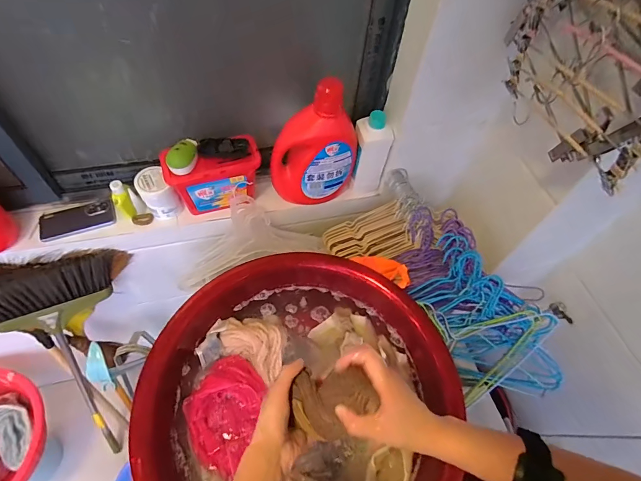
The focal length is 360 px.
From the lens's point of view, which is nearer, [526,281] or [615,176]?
[615,176]

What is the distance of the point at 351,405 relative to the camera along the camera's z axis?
1.270ft

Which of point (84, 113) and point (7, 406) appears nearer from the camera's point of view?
point (84, 113)

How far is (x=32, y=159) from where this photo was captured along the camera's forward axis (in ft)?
2.68

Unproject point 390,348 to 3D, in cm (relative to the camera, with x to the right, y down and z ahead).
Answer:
(15.1, 23.2, 76.7)

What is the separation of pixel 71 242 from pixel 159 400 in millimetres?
501

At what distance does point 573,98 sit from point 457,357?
61.6 cm

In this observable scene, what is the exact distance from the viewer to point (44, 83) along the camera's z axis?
706 millimetres

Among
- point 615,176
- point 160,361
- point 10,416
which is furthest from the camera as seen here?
point 10,416

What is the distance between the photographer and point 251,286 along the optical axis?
0.80 m

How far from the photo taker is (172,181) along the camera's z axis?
0.80m

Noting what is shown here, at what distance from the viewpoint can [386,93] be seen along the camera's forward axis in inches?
33.60

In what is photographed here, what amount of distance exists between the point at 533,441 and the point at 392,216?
25.02 inches

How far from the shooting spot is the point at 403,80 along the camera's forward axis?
0.77 m

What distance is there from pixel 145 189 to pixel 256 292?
344 mm

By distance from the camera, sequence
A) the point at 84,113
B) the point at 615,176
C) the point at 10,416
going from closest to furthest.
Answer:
the point at 615,176 < the point at 84,113 < the point at 10,416

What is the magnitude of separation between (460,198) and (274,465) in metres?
0.86

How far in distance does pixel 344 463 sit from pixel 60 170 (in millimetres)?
918

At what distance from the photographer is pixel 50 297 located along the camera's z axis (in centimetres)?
91.0

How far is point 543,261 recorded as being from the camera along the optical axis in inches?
43.39

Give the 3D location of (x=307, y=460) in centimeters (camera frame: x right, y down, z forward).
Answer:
(-2.4, 39.8, 64.3)

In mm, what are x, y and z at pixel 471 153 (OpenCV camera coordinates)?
(392, -226, 922)

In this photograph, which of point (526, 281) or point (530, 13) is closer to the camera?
point (530, 13)
